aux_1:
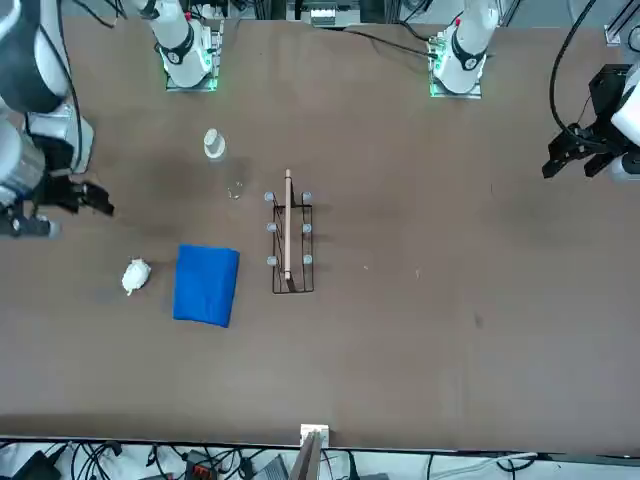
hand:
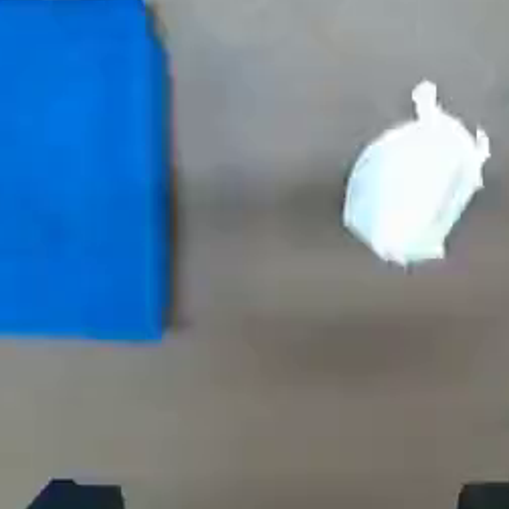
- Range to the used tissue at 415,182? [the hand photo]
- It's about 40.5 cm away.
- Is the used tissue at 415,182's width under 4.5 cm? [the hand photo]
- No.
